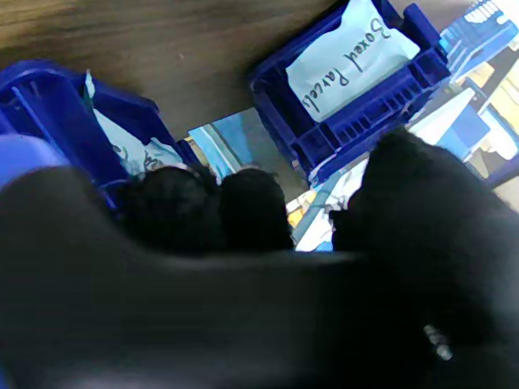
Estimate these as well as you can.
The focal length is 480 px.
Tell me how wide the white paper tag at <364, 50> is. Use a full sentence. The span of the white paper tag at <364, 50> from edge to edge is 0.080 m.
How long is the white paper tag at <364, 50>, measured along its longest visible side? Use a full sentence. The longest visible dimension of the white paper tag at <364, 50> is 0.122 m.
I want to know how far the white paper tag at <364, 50> is from the camera. Use a full sentence. The picture puts the white paper tag at <364, 50> at a depth of 0.521 m.
